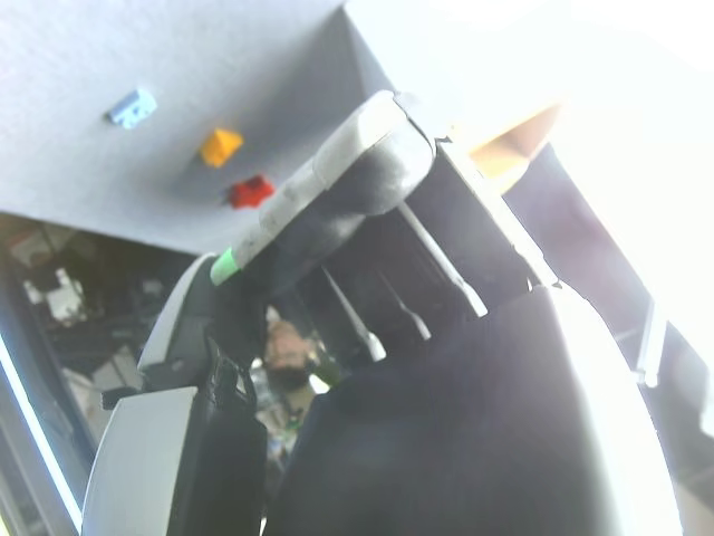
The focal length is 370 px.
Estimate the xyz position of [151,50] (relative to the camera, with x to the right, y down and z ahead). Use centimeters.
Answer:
(-16.7, -17.0, 26.2)

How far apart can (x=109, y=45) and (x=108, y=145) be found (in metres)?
0.10

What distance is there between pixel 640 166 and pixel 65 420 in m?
0.84

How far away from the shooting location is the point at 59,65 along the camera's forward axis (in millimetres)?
237

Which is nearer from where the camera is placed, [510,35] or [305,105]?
[510,35]

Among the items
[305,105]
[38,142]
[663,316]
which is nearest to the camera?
[38,142]

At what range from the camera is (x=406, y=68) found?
11.63 inches

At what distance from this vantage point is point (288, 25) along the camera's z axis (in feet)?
0.99

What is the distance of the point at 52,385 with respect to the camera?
490 millimetres

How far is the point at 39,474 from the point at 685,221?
0.87 meters

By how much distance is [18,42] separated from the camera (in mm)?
213

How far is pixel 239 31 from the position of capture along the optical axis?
286 mm

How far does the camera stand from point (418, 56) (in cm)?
29.6

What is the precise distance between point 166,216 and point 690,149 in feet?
2.09

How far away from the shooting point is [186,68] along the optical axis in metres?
0.29

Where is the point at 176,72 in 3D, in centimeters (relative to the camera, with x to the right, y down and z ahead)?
(-16.3, -16.9, 28.9)

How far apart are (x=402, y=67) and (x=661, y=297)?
1.845 feet

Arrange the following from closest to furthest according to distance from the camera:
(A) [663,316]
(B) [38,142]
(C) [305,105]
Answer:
(B) [38,142] < (C) [305,105] < (A) [663,316]

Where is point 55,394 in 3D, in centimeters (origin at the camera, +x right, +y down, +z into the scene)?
(-44.1, 14.8, 48.7)

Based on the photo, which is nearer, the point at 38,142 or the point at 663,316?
the point at 38,142

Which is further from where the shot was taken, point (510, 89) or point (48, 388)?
point (48, 388)

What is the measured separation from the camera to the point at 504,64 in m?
0.29

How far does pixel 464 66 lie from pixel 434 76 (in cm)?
2.5
